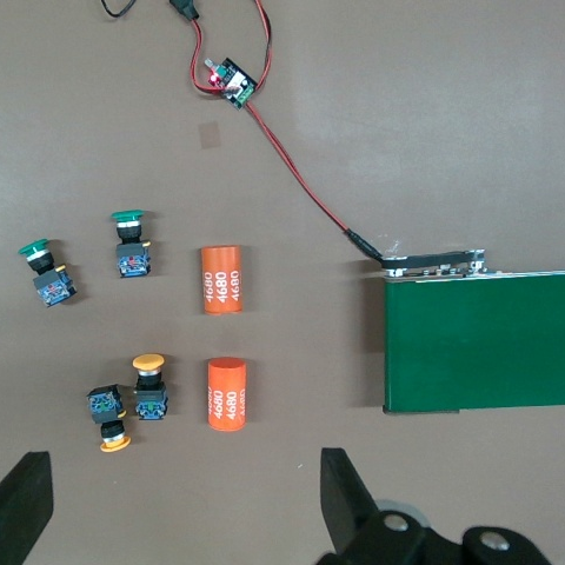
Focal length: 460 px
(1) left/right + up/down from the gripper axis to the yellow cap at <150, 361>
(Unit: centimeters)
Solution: left by 7.4 cm / down by 6.4 cm
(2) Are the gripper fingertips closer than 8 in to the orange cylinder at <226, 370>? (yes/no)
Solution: no
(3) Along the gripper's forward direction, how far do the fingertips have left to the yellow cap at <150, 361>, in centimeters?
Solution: 39.4 cm
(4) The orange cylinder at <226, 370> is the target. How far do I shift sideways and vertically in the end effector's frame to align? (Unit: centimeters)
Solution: right by 2.0 cm / down by 6.9 cm
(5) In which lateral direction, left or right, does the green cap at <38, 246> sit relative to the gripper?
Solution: left
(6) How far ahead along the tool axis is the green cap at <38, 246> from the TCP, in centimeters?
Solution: 38.8 cm
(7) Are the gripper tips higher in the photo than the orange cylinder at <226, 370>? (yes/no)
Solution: no
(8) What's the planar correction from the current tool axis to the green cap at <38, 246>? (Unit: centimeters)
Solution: left by 20.5 cm / up by 7.8 cm
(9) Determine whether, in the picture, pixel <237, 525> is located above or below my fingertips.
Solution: below
